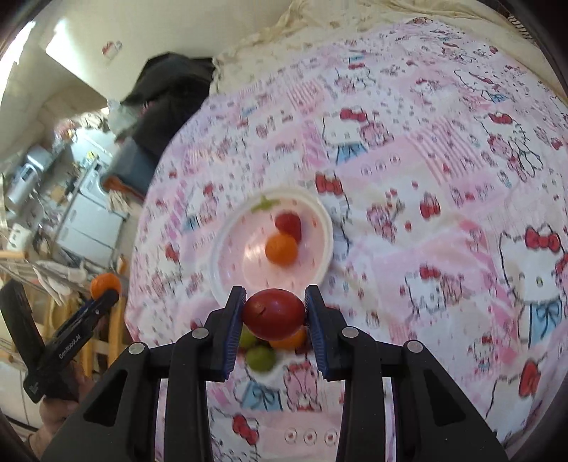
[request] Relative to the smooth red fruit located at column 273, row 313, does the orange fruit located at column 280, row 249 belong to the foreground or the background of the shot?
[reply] the background
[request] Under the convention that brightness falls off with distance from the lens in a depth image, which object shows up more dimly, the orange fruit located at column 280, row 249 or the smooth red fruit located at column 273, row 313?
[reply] the orange fruit
